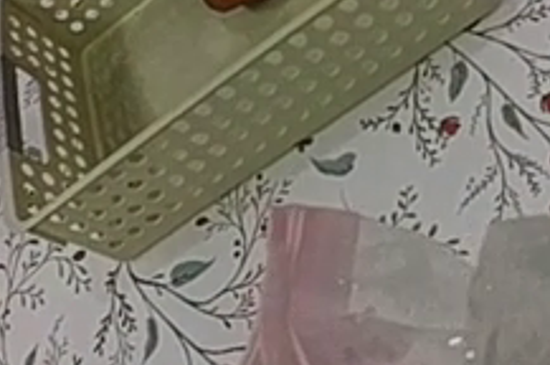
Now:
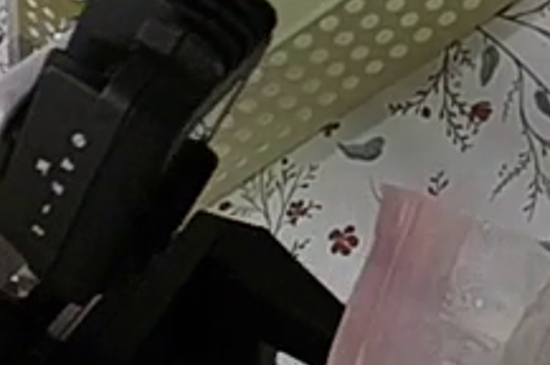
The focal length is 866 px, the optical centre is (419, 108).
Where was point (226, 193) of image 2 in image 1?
[203, 209]
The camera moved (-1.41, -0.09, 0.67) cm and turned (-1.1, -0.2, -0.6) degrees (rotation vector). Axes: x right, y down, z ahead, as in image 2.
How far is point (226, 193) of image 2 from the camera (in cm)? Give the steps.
Same point in image 1: (203, 209)
Lens distortion: too large to triangulate
Depth by eye: about 47.1 cm
